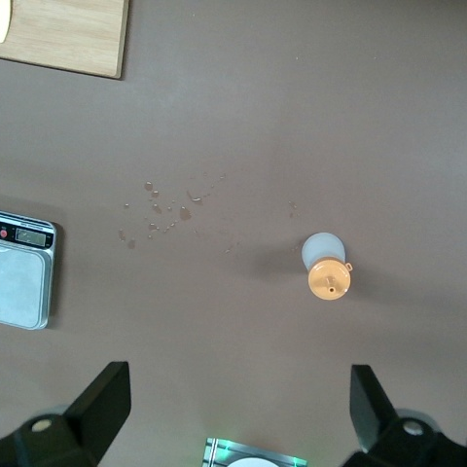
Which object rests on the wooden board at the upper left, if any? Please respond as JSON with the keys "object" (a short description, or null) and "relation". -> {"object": "a partly visible white item", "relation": "on"}
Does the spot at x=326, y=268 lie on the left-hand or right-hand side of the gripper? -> Right, I think.
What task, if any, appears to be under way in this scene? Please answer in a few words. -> Unclear; possibly wiping up a spill
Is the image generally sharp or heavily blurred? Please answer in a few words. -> Generally sharp
